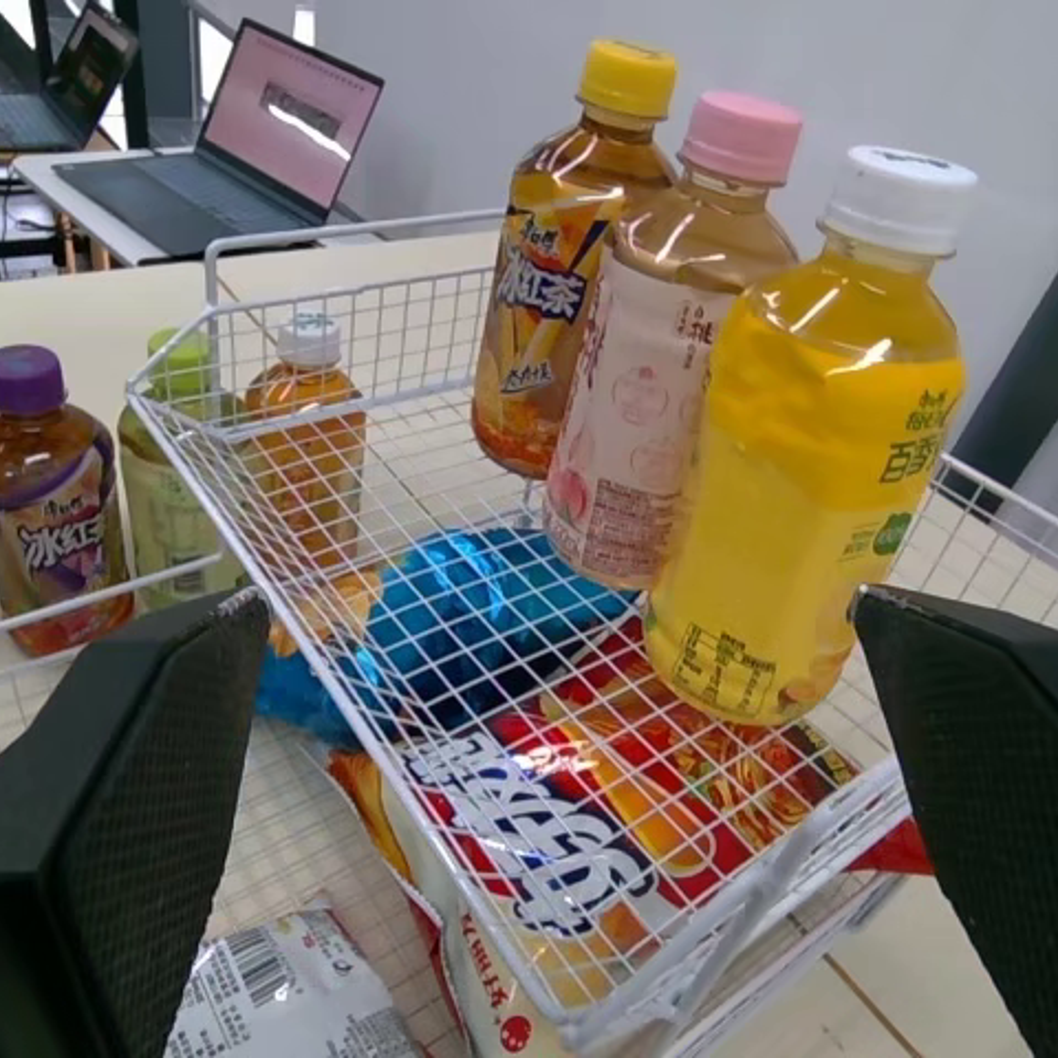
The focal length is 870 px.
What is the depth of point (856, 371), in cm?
19.7
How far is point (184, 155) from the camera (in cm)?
132.8
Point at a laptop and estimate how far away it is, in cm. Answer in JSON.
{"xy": [265, 166], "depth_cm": 124.7}
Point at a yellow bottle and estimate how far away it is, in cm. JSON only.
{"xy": [838, 369], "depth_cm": 19.8}
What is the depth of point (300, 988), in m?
0.29
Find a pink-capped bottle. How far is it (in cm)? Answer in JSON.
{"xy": [702, 241], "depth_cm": 24.6}
